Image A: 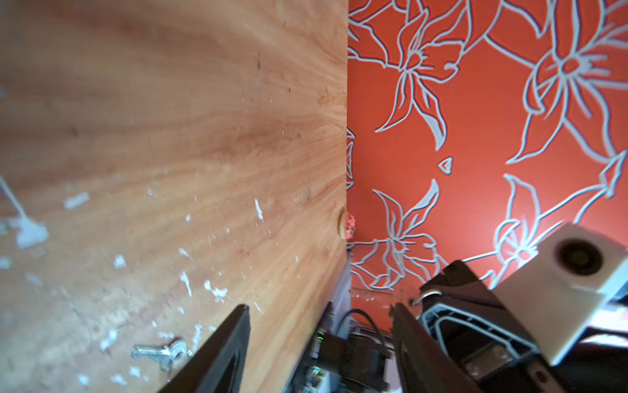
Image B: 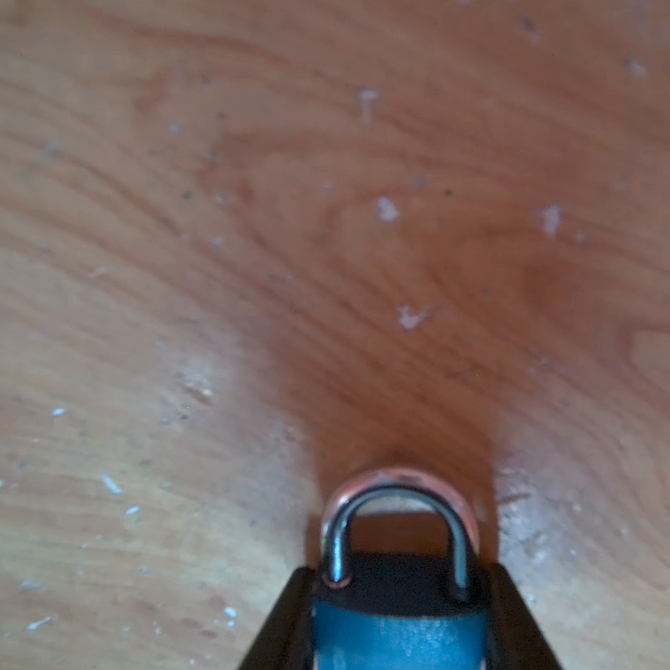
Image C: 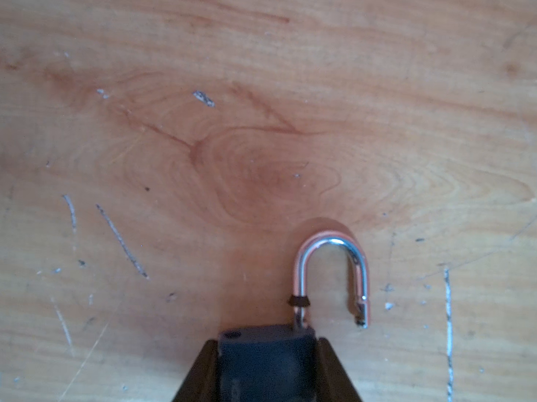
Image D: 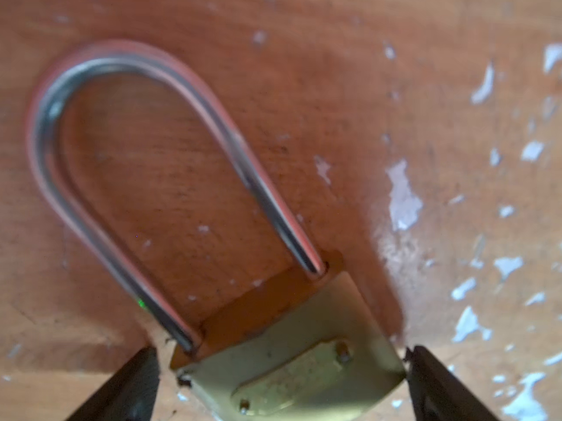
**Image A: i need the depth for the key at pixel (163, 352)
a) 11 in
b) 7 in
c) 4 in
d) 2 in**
b

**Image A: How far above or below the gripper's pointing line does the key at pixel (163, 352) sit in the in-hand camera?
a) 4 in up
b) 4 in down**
b

